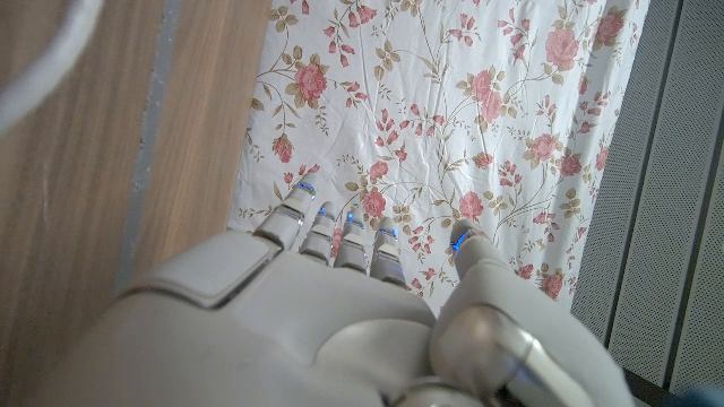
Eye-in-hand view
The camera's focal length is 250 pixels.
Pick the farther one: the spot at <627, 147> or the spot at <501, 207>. spot at <627, 147>
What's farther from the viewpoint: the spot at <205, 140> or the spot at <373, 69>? spot at <373, 69>
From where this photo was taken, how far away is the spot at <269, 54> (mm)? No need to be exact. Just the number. 445
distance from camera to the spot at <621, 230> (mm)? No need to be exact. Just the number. 1149
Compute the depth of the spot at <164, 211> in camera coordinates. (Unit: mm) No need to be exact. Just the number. 228
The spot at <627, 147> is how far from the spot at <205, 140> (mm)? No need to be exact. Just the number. 1633
